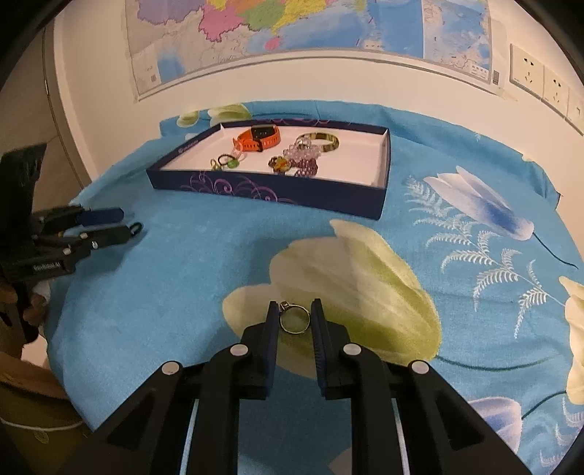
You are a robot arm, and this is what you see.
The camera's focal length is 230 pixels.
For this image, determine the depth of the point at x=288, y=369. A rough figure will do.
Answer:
Approx. 11 cm.
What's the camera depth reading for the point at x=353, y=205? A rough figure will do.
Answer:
Approx. 18 cm.
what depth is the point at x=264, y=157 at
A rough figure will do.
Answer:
Approx. 28 cm.
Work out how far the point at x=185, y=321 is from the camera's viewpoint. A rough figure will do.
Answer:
Approx. 13 cm.
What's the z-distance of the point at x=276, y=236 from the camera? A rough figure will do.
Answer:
Approx. 18 cm.
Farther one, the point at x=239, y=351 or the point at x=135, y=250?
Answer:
The point at x=135, y=250.
